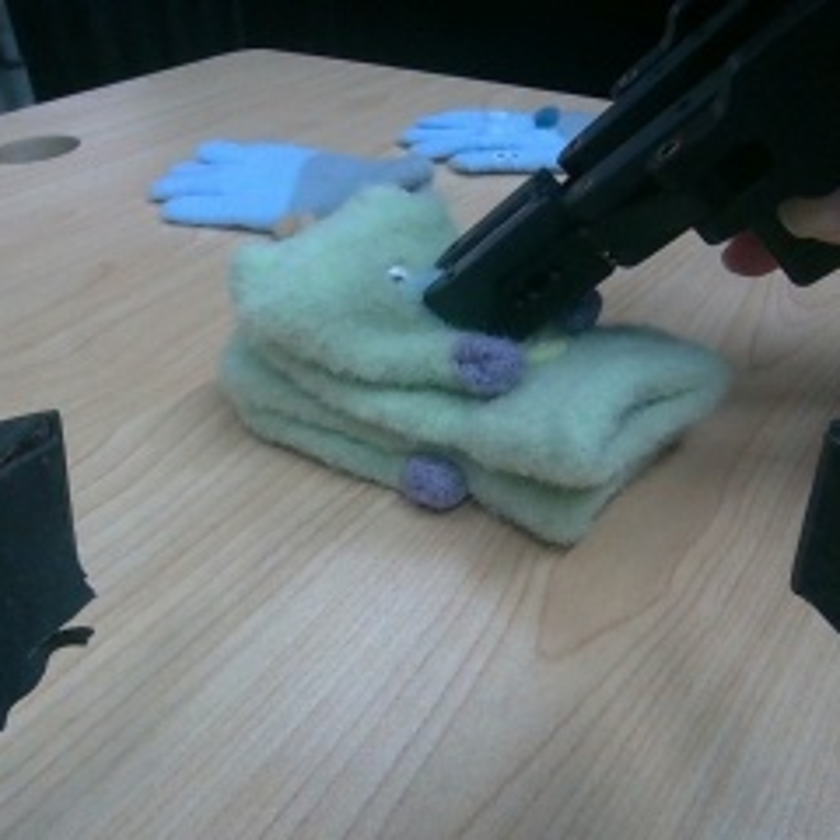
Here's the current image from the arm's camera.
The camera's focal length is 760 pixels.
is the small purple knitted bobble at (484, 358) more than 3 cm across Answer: no
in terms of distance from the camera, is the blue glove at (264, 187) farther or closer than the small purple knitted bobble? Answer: farther
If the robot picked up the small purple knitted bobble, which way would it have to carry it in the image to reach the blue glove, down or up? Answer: up
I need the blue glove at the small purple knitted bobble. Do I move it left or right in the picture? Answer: right
